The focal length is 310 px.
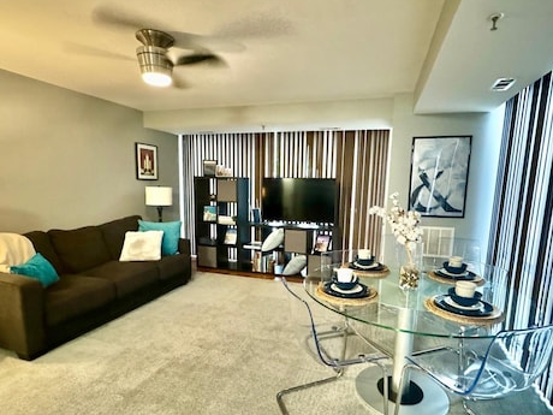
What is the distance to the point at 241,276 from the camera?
16.4ft

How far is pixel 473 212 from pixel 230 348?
3171mm

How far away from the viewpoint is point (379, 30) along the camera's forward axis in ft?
7.43

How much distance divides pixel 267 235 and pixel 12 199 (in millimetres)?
3303

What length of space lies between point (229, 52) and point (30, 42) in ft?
5.16

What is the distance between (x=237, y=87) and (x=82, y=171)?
2318 mm

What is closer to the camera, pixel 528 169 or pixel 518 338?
pixel 518 338

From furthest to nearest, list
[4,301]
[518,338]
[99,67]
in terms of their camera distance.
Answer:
1. [99,67]
2. [4,301]
3. [518,338]

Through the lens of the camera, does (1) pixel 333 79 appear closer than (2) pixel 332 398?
No

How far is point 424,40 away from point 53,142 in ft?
13.2

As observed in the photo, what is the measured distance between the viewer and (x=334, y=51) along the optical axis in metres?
2.64

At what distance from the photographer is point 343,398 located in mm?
2032

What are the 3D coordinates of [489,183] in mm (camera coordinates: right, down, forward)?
(2538, -271, 3599)

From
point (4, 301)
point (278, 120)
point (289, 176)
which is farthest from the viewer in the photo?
point (289, 176)

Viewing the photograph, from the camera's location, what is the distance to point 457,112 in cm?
359

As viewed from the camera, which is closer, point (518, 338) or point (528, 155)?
point (518, 338)

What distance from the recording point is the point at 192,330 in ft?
9.96

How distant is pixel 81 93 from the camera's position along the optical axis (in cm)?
415

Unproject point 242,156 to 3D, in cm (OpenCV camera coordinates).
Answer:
(-61, -88, 574)

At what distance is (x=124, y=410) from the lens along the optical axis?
1.92 meters

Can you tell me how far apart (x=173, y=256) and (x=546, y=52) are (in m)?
4.16

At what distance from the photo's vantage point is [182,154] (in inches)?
243

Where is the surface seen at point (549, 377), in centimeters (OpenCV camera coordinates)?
(188, 117, 195)
